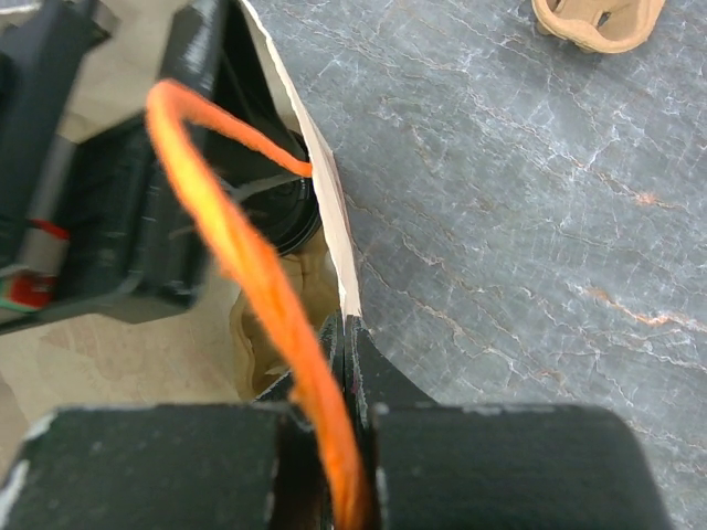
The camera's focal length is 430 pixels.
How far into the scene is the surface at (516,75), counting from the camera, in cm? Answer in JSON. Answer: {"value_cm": 40.0}
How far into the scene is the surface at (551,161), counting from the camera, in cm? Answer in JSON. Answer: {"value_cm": 39.8}
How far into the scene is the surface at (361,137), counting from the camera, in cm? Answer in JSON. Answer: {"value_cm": 39.8}
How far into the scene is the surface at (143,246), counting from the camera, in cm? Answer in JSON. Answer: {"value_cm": 8.6}
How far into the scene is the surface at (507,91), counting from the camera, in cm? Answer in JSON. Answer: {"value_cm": 39.9}
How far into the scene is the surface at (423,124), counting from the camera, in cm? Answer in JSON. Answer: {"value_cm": 39.8}
